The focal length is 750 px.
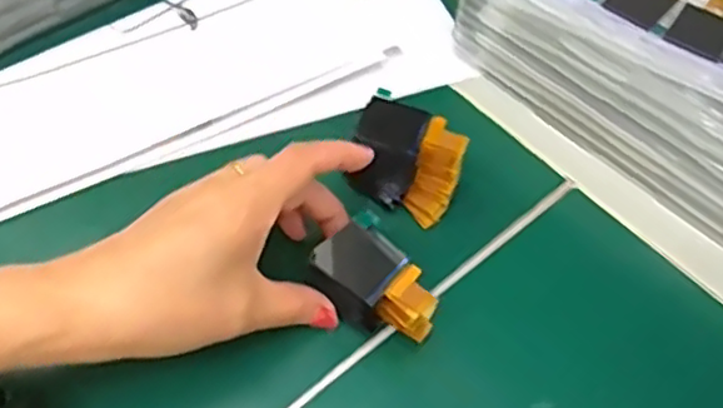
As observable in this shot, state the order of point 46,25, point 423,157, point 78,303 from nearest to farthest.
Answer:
1. point 78,303
2. point 423,157
3. point 46,25

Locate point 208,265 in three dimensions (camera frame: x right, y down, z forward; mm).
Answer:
(-58, 24, 284)

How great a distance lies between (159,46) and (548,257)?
25.6 centimetres

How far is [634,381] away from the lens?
0.34 m

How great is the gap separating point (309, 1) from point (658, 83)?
0.22m

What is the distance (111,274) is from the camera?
27.2 centimetres

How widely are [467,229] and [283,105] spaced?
124 millimetres

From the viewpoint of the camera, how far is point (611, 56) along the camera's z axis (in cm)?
36.8

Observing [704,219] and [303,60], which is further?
[303,60]

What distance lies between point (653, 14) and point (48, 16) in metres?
0.33

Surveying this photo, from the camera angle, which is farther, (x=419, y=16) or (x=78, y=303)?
(x=419, y=16)

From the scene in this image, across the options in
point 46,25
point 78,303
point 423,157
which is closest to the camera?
point 78,303

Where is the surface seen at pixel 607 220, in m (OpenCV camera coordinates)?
(0.127, 0.009, 0.386)

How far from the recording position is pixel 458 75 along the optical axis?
439 millimetres

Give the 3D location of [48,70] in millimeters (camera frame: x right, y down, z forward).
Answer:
(-179, -76, 425)

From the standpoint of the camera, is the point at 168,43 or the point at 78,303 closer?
the point at 78,303

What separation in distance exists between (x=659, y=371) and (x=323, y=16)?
0.926 feet

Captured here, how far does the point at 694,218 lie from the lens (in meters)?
0.38

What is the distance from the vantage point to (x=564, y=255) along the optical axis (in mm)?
373

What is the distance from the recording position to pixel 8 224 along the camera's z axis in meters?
0.37

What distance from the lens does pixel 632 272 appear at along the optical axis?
1.217 ft

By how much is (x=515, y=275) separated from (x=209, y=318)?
155 millimetres

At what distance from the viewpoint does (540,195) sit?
1.280ft
